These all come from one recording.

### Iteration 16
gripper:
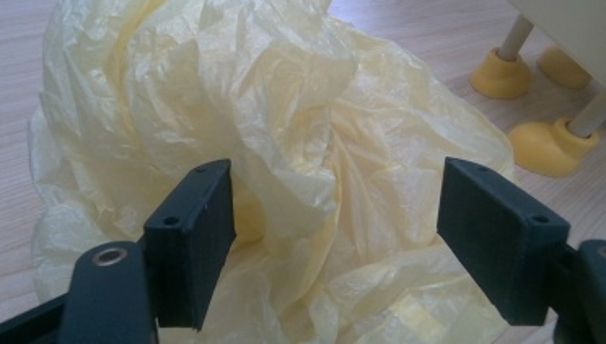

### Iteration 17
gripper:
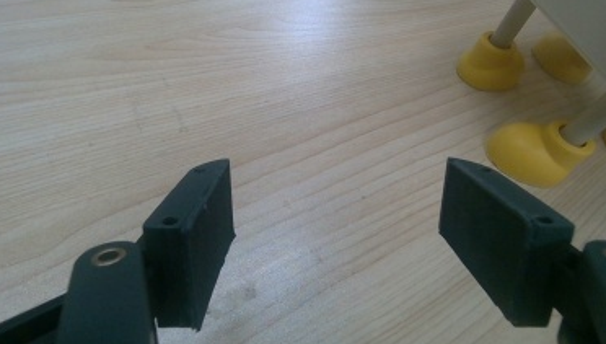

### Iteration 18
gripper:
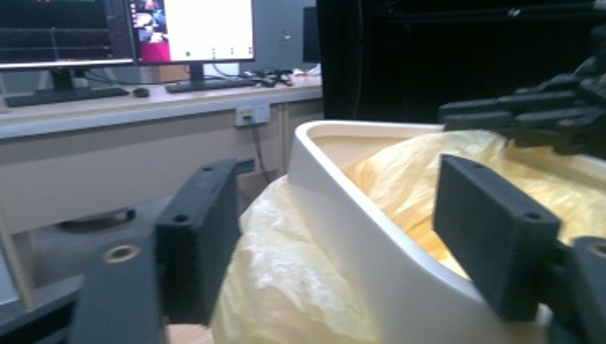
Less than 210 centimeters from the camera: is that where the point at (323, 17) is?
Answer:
Yes.
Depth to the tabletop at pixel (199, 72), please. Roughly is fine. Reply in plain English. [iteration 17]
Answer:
It's roughly 21 centimeters from the lens.
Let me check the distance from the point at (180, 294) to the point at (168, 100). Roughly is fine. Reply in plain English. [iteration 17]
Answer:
15 centimeters
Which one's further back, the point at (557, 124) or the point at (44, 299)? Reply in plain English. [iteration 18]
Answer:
The point at (44, 299).
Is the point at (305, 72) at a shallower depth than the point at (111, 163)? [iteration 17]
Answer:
No.
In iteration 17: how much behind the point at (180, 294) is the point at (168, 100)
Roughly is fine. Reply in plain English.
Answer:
Close to 13 centimeters.
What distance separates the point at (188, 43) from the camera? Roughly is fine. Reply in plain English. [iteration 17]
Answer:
It's roughly 23 centimeters from the lens.
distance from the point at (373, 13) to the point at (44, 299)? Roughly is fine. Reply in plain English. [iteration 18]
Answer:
Best guess: 174 centimeters.
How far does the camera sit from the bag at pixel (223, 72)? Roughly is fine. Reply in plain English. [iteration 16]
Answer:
I'd say 9 centimeters.
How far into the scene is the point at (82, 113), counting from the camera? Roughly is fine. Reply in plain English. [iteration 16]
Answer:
Somewhere near 10 centimeters.
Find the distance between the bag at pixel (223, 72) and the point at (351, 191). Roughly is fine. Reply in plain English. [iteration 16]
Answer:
That's roughly 12 centimeters.
